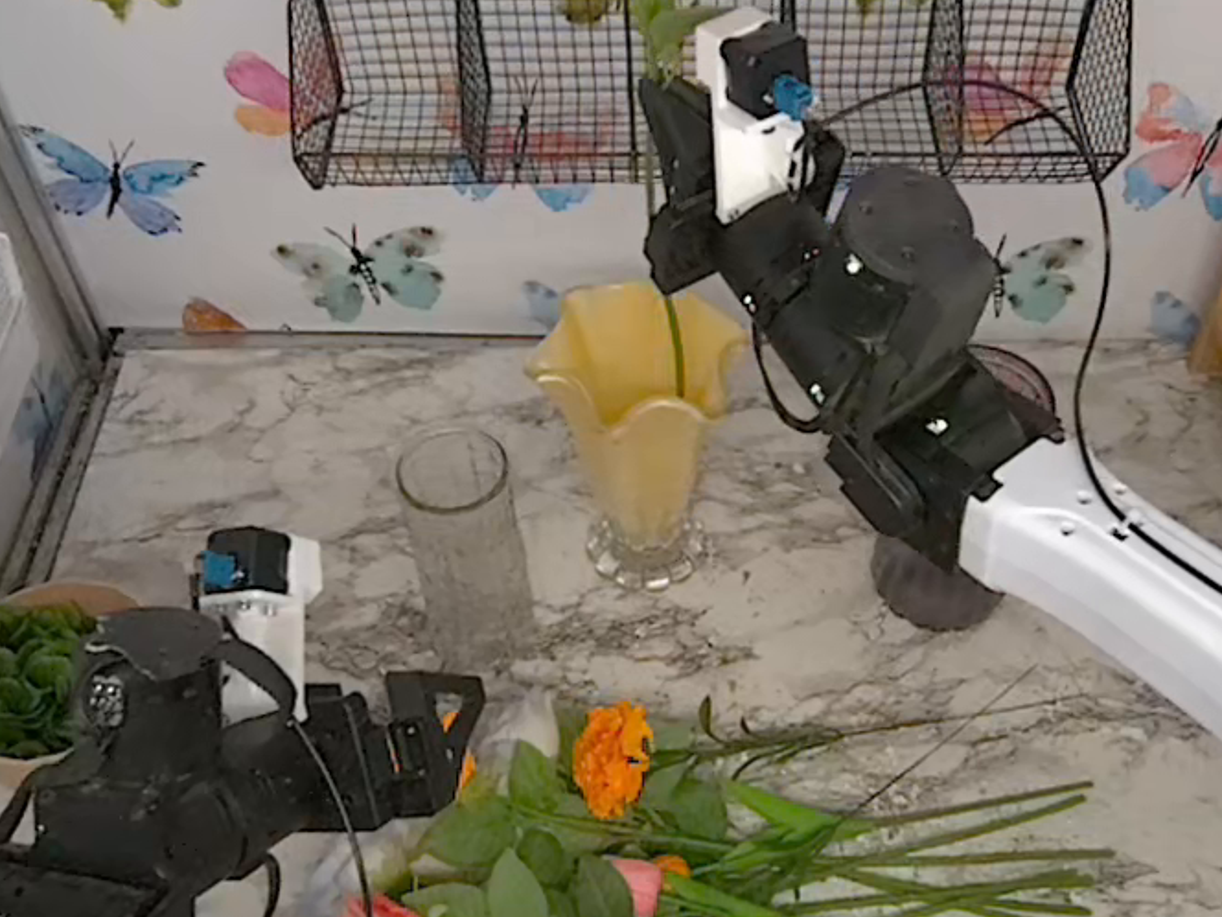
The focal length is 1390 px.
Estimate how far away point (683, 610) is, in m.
1.057
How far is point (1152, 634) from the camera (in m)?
0.552
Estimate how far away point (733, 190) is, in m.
0.650
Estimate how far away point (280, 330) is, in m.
1.265
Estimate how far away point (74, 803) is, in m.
0.533
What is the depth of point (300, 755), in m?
0.631
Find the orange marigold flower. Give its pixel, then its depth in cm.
(613, 746), 88.0 cm
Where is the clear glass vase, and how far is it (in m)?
(455, 481), 0.955 m
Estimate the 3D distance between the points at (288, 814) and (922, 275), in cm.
36.4
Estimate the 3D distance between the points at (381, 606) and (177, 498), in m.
0.212
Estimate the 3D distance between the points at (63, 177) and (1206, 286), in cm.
95.4
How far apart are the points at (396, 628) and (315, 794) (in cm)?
42.0
